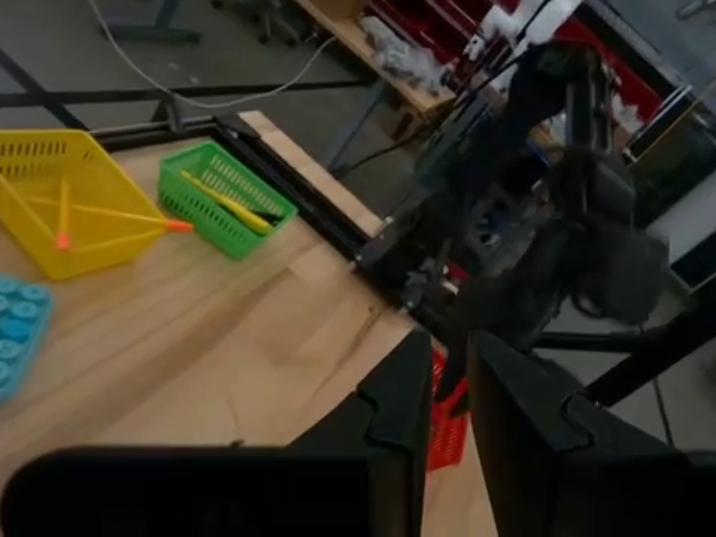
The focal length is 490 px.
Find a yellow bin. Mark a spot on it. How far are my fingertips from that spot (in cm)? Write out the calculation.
Where the fingertips would meet: at (455, 357), depth ~ 11.0 cm
Yellow bin: at (24, 161), depth ~ 47.6 cm
Forward = object depth - fingertip depth = 47.6 - 11.0 = 36.6 cm
Right of the fingertips ~ -39.4 cm
Down from the fingertips ~ -13.0 cm
Distance = sqrt(forward**2 + right**2 + down**2) = sqrt(36.6**2 + (-39.4)**2 + (-13.0)**2) = 55.3 cm
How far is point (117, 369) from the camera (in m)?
0.422
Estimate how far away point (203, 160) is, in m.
0.648
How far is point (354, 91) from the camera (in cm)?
414.5
